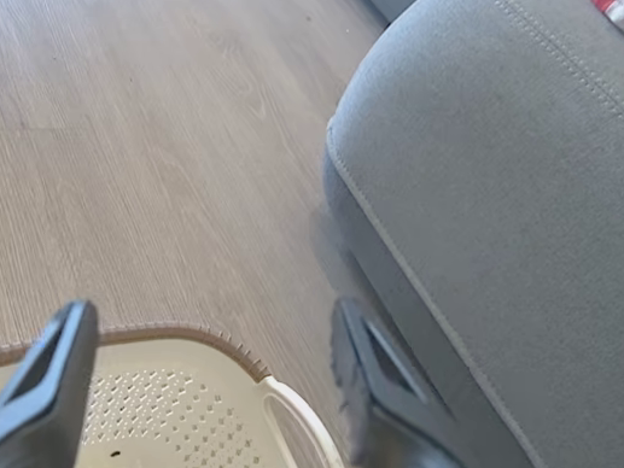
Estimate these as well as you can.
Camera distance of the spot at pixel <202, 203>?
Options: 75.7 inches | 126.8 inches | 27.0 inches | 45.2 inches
27.0 inches
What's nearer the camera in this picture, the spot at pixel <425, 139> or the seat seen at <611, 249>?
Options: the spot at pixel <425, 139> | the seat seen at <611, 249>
the seat seen at <611, 249>
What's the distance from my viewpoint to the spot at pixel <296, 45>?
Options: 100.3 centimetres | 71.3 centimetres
100.3 centimetres
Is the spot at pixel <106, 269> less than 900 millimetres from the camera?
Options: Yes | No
Yes
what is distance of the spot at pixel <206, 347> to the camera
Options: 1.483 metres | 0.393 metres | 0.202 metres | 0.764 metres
0.393 metres
